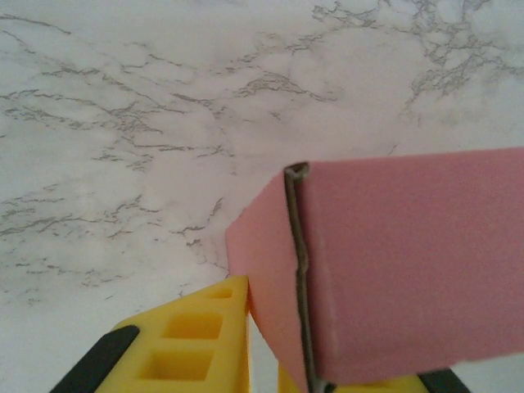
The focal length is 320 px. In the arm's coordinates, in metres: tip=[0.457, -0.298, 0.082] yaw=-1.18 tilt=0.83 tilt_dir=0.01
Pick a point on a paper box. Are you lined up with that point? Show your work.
Paper box: pixel (382, 264)
Going straight down, the gripper lands at: (264, 295)
Error right in the picture ≈ 0.001 m
Error up in the picture ≈ 0.008 m
Picture right, in the arm's axes = (cos(yaw), sin(yaw)) = (cos(-1.18), sin(-1.18)) = (0.381, -0.925)
Picture up, in the arm's axes = (-sin(yaw), cos(yaw)) = (0.925, 0.381)
Move = error right × picture right + error up × picture up = 0.001 × (0.381, -0.925) + 0.008 × (0.925, 0.381) = (0.008, 0.002) m
New position = tip + move = (0.457, -0.298) + (0.008, 0.002) = (0.465, -0.296) m
Distance to move = √(0.008² + 0.002²) = 0.008 m
Lined up (within 0.02 m)? 0.008 < 0.02, so yes
